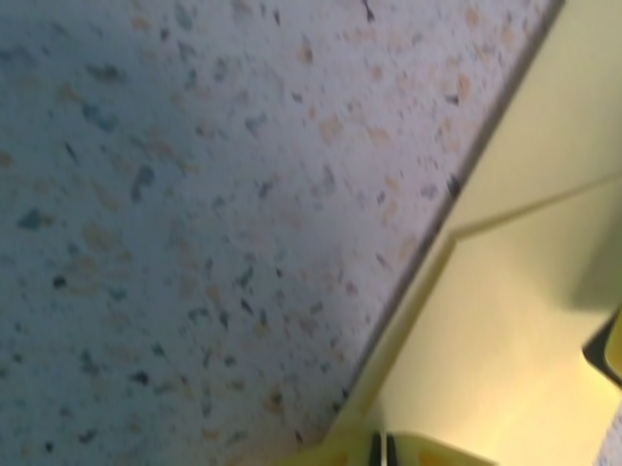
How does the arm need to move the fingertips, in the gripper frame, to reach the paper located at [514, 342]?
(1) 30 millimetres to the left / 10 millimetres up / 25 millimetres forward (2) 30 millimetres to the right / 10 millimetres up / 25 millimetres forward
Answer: (2) 30 millimetres to the right / 10 millimetres up / 25 millimetres forward
